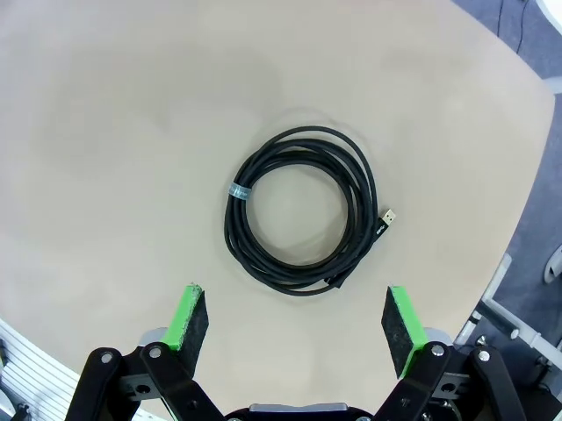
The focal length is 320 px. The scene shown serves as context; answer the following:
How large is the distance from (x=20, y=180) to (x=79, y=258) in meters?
0.12

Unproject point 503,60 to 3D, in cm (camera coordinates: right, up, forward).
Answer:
(25.3, 18.1, 26.6)

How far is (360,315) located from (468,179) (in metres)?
0.18

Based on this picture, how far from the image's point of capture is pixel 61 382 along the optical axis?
1.577ft

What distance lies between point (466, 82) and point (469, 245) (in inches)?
6.84

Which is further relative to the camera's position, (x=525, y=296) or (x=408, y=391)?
(x=525, y=296)

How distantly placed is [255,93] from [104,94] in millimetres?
150

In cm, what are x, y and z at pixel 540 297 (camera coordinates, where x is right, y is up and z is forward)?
(147.4, -45.7, 133.5)

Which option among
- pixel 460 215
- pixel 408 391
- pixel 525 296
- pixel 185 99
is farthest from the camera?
pixel 525 296

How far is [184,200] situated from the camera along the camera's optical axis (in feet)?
0.92

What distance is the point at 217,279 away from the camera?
0.969 feet

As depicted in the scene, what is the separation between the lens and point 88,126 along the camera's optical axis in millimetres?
264

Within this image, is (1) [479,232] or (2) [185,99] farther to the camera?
(1) [479,232]

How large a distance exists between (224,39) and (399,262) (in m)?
0.27

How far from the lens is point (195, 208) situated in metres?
0.28

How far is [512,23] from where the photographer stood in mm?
1046

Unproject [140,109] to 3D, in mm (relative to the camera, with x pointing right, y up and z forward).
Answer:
(-132, 102, 265)

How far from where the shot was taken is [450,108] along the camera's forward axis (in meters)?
0.28

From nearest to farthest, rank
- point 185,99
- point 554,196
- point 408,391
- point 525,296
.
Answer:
1. point 408,391
2. point 185,99
3. point 554,196
4. point 525,296

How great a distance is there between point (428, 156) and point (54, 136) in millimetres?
382

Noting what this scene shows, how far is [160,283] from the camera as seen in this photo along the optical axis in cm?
29.4

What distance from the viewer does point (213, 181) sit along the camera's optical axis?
11.01 inches

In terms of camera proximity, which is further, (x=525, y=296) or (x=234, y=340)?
(x=525, y=296)
